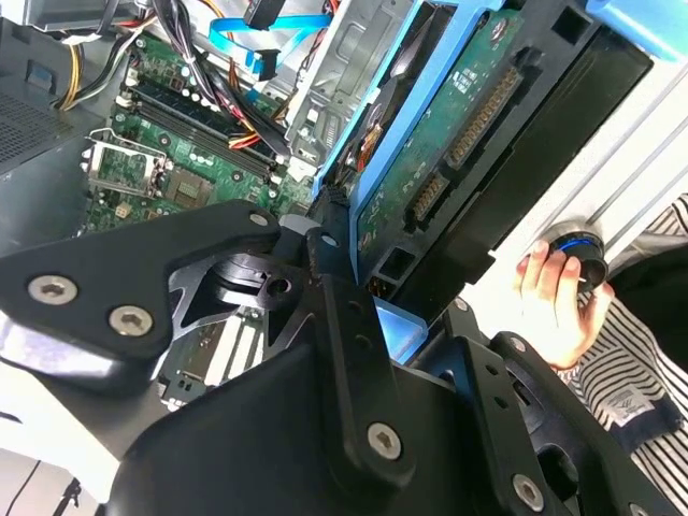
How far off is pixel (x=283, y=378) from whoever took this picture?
Maybe 7cm.

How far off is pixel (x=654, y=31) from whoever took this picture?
Maybe 8cm.

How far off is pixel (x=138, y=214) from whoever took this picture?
Maybe 45cm.

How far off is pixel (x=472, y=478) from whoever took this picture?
Maybe 7cm.

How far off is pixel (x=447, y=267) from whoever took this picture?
Maybe 11cm.

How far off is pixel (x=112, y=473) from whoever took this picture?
Maybe 6cm.

